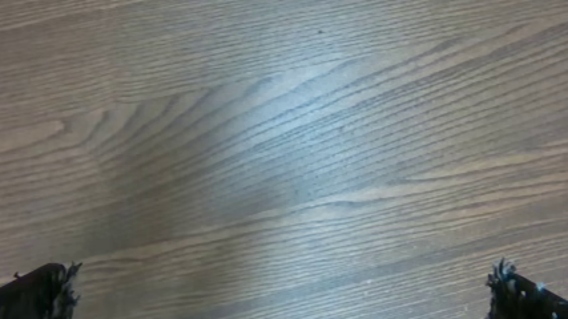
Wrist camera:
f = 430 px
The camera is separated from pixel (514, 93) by 41.5 centimetres.
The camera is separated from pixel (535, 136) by 41.8 centimetres.
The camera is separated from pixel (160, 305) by 38.8 centimetres.
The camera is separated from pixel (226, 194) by 39.2 centimetres.
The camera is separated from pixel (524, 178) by 41.7 centimetres.
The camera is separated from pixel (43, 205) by 37.8 centimetres.
